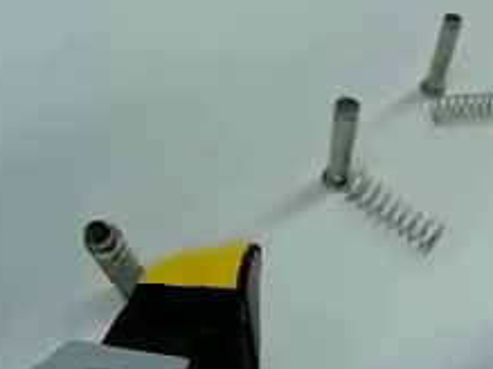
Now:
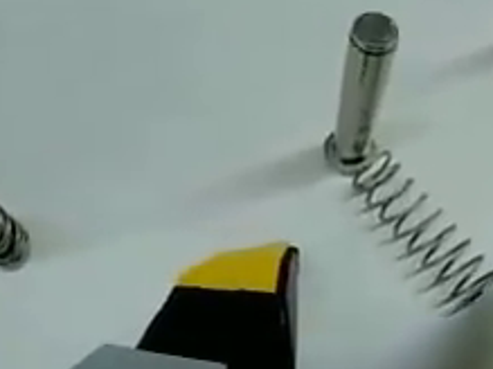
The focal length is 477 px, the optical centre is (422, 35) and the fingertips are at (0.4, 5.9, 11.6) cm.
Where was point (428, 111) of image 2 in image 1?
[376, 145]
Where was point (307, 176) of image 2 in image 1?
[314, 198]
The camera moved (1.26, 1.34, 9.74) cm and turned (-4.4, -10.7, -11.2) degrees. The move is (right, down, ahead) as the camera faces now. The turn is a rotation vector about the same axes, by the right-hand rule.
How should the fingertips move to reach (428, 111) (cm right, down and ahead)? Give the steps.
Match in image 1: (376, 145)
Lens distortion: too large to triangulate
Depth ≈ 16.9 cm
Right of the camera = (x - centre x) * depth / focal length = (428 - 422) * 16.9 / 477 = 0.2 cm
Down from the camera = (y - centre y) * depth / focal length = (111 - 35) * 16.9 / 477 = 2.7 cm
Offset = (right, down, depth) - fingertips = (0.2, 2.7, 16.9) - (0.4, 5.9, 11.6) = (-0.2, -3.2, 5.3) cm
Between the fingers? no
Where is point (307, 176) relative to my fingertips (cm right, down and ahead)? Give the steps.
Match in image 1: (314, 198)
Lens distortion: too large to triangulate
Depth ≈ 14.1 cm
Right of the camera ≈ -3.6 cm
Down from the camera ≈ 4.4 cm
Offset = (right, down, depth) - fingertips = (-3.6, 4.4, 14.1) - (0.4, 5.9, 11.6) = (-4.0, -1.5, 2.5) cm
Between the fingers? no
